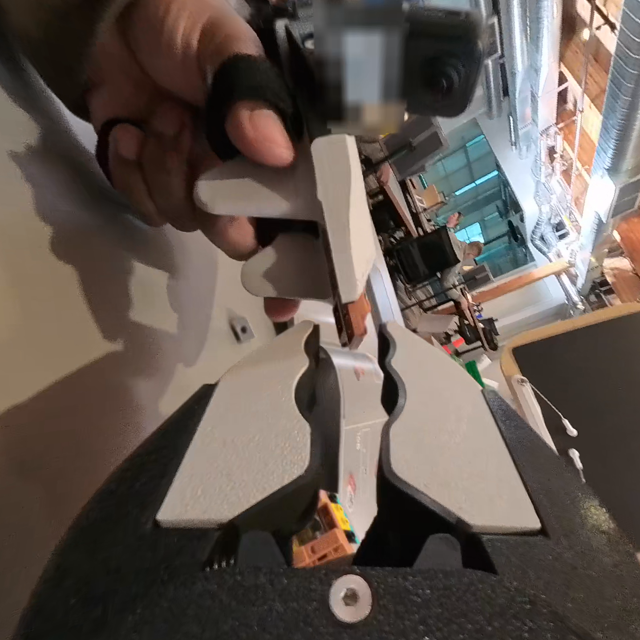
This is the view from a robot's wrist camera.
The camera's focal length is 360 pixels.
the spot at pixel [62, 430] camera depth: 5 inches.
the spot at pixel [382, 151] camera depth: 81 inches.
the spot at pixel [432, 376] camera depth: 4 inches.
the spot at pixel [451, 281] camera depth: 161 inches.
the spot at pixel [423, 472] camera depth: 3 inches.
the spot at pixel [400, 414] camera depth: 3 inches.
